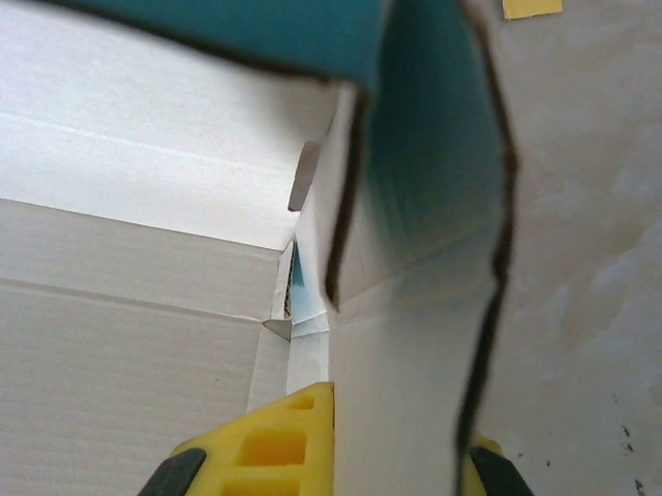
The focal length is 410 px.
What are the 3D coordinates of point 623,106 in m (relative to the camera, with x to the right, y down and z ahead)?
(0.110, -0.055, 0.151)

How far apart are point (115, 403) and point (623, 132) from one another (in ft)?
0.699

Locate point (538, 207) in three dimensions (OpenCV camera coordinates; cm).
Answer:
(7.4, -1.6, 14.5)

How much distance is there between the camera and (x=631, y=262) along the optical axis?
13.5cm

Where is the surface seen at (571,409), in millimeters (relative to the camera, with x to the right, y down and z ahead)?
(75, 49, 126)

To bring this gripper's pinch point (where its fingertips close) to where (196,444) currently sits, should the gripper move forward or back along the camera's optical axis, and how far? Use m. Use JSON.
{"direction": "back", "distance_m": 0.028}

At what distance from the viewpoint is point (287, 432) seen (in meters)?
0.070

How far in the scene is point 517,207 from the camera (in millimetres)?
146

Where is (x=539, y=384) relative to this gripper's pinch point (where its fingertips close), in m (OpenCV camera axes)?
(0.066, 0.007, 0.036)

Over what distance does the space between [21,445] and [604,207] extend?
0.224 meters

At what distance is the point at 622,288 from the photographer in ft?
0.438

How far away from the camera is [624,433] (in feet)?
0.400

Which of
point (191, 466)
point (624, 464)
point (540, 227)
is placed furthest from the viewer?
point (540, 227)

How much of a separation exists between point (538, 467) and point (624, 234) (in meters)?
0.083

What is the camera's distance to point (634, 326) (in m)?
0.130

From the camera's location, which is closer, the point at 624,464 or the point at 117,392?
the point at 624,464

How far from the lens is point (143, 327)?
159 millimetres

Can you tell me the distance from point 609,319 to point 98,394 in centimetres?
18.2

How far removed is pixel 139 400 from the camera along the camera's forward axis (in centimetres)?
15.0

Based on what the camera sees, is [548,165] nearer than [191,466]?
No

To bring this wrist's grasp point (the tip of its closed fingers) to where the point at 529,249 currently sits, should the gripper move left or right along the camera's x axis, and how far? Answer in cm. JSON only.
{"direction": "right", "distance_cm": 6.8}

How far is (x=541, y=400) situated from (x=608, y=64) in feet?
0.429

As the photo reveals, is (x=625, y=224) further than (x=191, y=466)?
Yes

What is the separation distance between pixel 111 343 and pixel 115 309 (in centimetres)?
1.3

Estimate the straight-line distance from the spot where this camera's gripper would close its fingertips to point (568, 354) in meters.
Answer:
0.084

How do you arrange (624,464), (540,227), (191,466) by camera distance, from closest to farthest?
(191,466) < (624,464) < (540,227)

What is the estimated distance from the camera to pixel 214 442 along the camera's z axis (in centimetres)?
6.6
